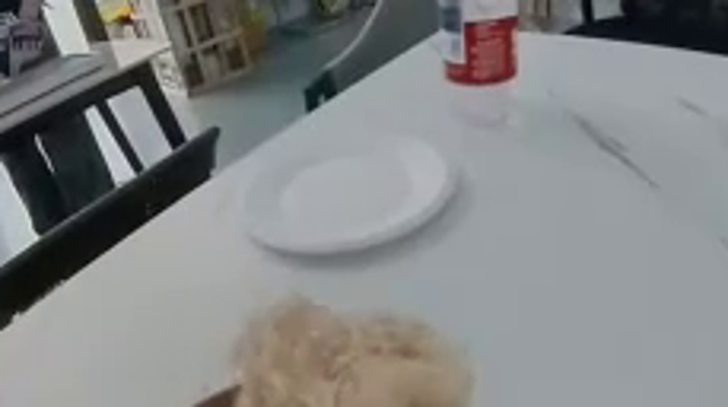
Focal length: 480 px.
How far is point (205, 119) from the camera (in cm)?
268.4
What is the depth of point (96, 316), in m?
0.279
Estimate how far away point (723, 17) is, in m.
1.155
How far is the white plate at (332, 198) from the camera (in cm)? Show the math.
Real span: about 14.4 cm
Opposite edges: (242, 205), (451, 186)
Span in pixels = sqrt((451 - 242)^2 + (205 - 186)^2) = 210 px
Depth = focal length * real span / span in pixels = 480 * 14.4 / 210 = 32.9 cm
